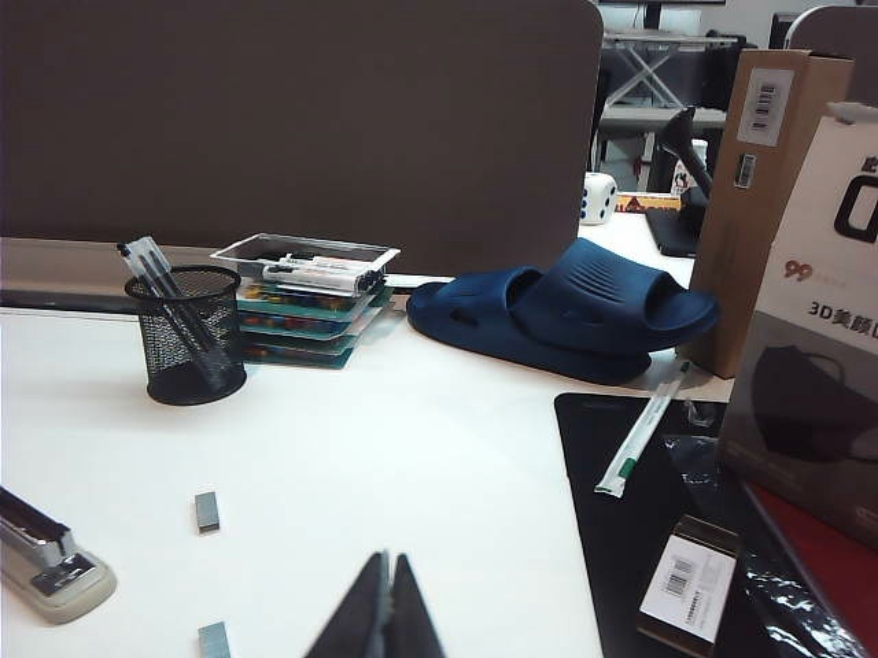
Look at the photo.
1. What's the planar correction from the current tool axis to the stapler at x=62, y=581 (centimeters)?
Left: 20.5 cm / down: 21.7 cm
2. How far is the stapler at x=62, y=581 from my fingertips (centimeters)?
Roughly 33.5 cm
